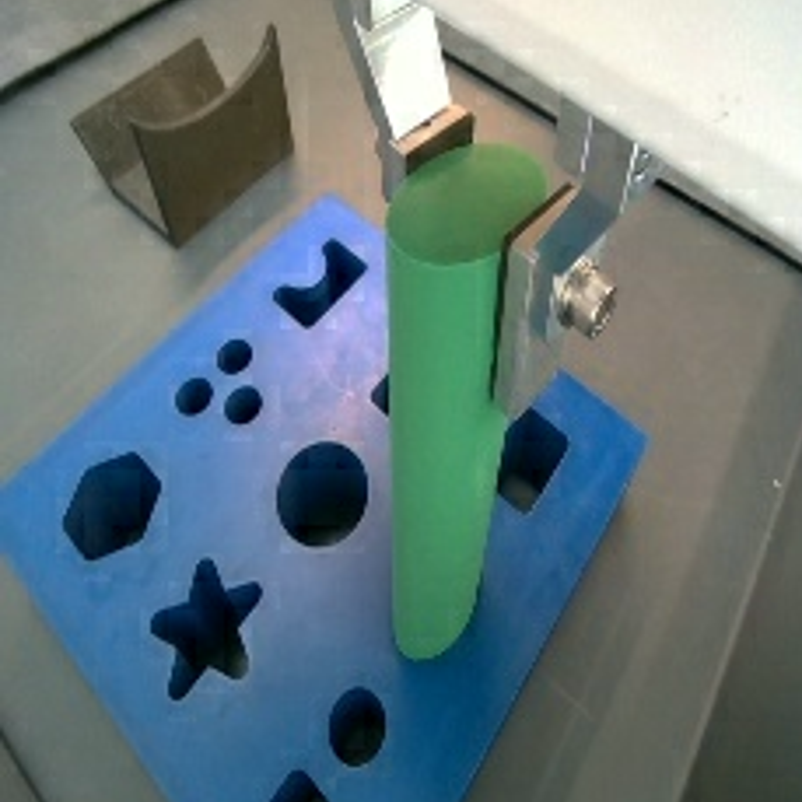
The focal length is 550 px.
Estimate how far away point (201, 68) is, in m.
0.450
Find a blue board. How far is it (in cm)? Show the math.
Pixel: (208, 541)
Edge pixels: (100, 402), (507, 712)
Size in the image = sqrt((507 - 100)^2 + (712 - 402)^2) = 512 px
Actual size ≈ 22.9 cm
Distance = focal length * actual size / size in the image = 550 * 22.9 / 512 = 24.6 cm
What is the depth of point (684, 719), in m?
0.270
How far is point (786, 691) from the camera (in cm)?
24.3
